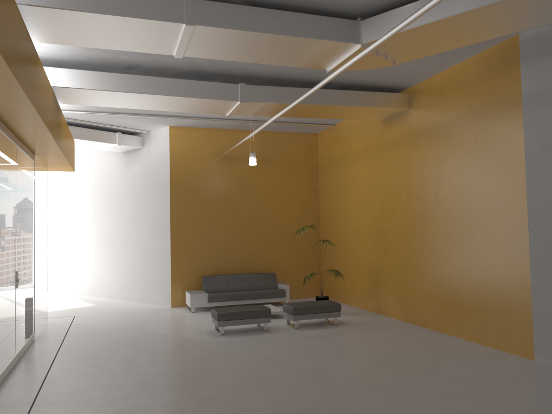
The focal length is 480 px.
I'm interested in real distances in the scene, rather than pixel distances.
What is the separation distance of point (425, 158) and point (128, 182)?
812cm

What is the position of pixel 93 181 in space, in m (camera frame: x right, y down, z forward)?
(-5.49, -0.78, 14.47)

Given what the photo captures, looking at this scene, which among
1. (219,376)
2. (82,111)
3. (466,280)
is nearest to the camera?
(219,376)

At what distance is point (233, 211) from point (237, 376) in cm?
670

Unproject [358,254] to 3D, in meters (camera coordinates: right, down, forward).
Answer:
(1.91, 1.11, 11.12)

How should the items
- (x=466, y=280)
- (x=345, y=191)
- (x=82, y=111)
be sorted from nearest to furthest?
1. (x=466, y=280)
2. (x=82, y=111)
3. (x=345, y=191)

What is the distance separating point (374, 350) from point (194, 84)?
16.6 feet

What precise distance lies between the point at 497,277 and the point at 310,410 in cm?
381

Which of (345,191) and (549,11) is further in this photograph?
(345,191)

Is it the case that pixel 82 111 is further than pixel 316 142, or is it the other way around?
pixel 316 142

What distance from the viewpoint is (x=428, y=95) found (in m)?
8.62

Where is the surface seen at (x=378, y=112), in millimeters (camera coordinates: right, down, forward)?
(1995, -1837, 9333)

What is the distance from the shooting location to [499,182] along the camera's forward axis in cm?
706

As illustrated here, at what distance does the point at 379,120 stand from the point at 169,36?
578 centimetres

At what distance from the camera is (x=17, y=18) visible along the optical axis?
450 cm

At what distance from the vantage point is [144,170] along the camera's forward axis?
12.7m

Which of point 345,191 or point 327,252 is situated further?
point 327,252

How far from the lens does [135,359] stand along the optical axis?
7.00 metres

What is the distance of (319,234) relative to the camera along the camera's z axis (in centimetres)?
1317

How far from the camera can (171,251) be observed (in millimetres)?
11878

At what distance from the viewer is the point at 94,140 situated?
11758mm

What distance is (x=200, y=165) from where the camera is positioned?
12.2 meters

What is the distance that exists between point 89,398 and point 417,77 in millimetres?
7137
